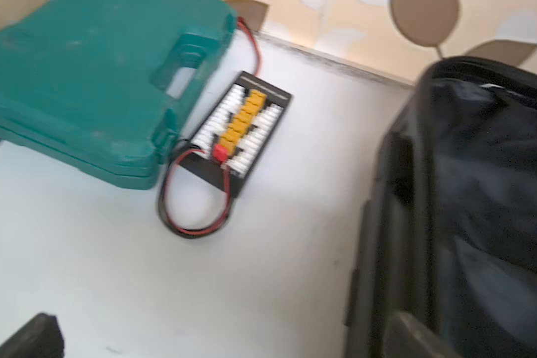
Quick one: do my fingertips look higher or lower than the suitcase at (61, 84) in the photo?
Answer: lower
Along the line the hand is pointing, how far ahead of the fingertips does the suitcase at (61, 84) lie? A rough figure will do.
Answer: 20 centimeters
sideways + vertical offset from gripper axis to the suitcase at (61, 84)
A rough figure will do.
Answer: left by 13 centimeters and up by 0 centimeters
